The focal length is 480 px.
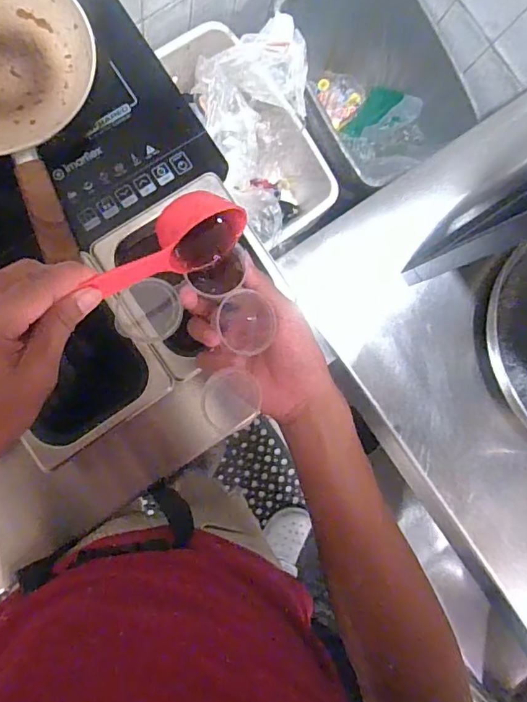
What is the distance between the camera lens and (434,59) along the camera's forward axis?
3.174ft

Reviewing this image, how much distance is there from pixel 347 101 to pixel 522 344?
0.695m

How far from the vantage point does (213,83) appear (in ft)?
2.613

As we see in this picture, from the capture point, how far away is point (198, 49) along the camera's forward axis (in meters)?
0.843

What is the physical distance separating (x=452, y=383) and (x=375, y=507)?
30.5cm

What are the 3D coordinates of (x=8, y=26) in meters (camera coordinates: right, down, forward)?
(-0.279, -0.353, 0.477)

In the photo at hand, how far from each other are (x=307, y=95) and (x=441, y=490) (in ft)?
2.251

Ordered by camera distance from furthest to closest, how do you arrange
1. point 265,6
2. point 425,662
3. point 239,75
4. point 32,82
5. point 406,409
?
point 265,6 → point 239,75 → point 406,409 → point 32,82 → point 425,662

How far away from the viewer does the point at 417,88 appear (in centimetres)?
102.7

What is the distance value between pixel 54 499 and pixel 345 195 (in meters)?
0.689

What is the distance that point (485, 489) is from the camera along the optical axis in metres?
0.647

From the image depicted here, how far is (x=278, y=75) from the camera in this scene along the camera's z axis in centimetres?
85.2

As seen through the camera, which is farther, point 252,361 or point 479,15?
point 479,15

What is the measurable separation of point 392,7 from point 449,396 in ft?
2.643

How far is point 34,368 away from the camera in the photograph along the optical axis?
9.63 inches

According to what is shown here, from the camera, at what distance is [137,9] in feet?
2.349

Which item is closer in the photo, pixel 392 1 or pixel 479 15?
pixel 479 15

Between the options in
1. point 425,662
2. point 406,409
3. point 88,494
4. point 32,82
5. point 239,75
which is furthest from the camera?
point 239,75

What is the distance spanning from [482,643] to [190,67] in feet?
4.815

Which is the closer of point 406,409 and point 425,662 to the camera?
point 425,662

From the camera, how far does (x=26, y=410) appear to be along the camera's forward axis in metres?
0.245

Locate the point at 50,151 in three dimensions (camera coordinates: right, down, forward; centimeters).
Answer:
(-23.0, -21.4, 47.7)

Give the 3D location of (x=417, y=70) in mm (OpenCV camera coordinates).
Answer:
(295, -569, 1009)
